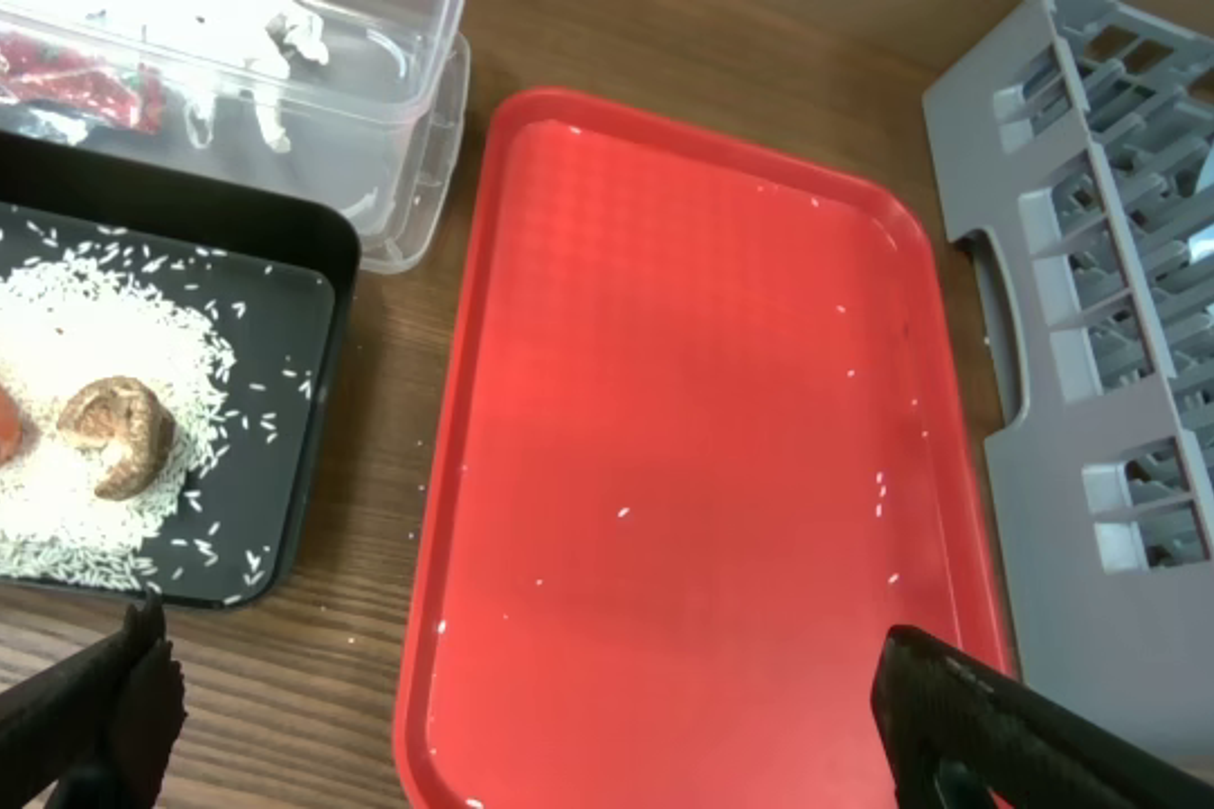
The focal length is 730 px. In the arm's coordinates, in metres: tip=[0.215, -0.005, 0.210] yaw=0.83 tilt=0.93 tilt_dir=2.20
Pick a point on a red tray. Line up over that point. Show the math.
Red tray: pixel (702, 513)
Going straight down, the gripper lands at: (380, 723)
Gap right in the image ≈ 0.150 m
Gap up in the image ≈ 0.099 m
Image right, in the arm's axes = (cos(yaw), sin(yaw)) = (cos(0.83), sin(0.83)) = (0.675, 0.738)
Image up, in the arm's axes = (-sin(yaw), cos(yaw)) = (-0.738, 0.675)
Move = gap right × image right + gap up × image up = 0.150 × (0.675, 0.738) + 0.099 × (-0.738, 0.675) = (0.028, 0.178) m
Goal = tip + move = (0.215, -0.005) + (0.028, 0.178) = (0.243, 0.173) m
Distance to move = √(0.028² + 0.178²) = 0.180 m
Lined up already (within 0.02 m)? 0.180 ≥ 0.02, so no
